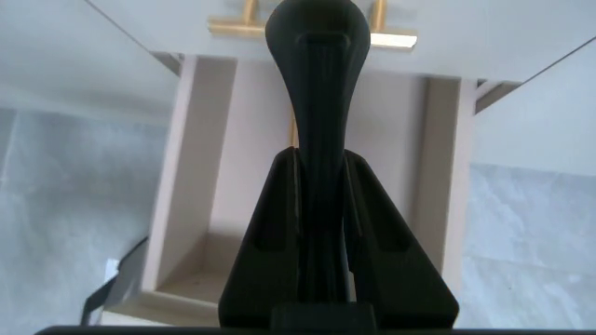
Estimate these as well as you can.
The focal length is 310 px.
Pixel (480, 41) lies at roughly 255 mm from the camera.
Relative to the camera, pixel (112, 247) is deeper than pixel (438, 236) by 591 mm.
From the lens, pixel (485, 37) is about 249 mm away.
The distance separating pixel (485, 37) and pixel (480, 41) is roughly 7 mm.
The range from the camera to pixel (479, 210) is 800 mm.
From the lens, pixel (116, 286) is about 678 mm away.
From the look of it, pixel (426, 54) is 288 mm from the camera.
The estimated distance from pixel (426, 54) to pixel (438, 236) is 210 mm.
